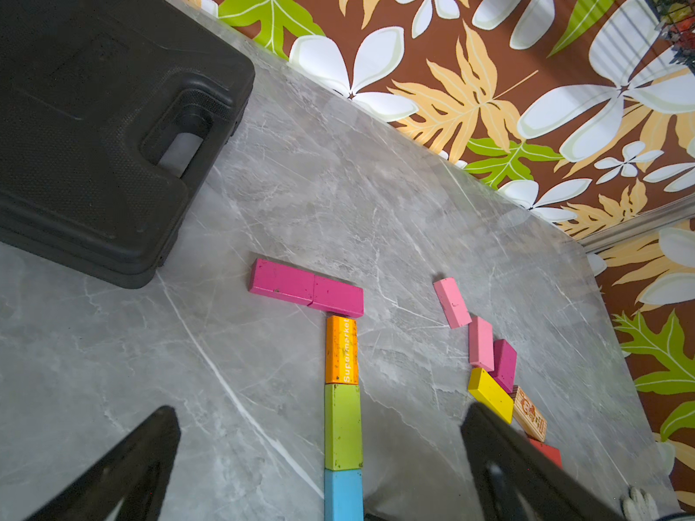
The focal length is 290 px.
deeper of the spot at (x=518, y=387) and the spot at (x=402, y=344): the spot at (x=518, y=387)
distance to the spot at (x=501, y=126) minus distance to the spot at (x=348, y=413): 289 mm
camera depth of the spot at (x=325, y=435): 254 mm
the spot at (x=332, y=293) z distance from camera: 297 mm
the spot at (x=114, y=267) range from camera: 169 mm
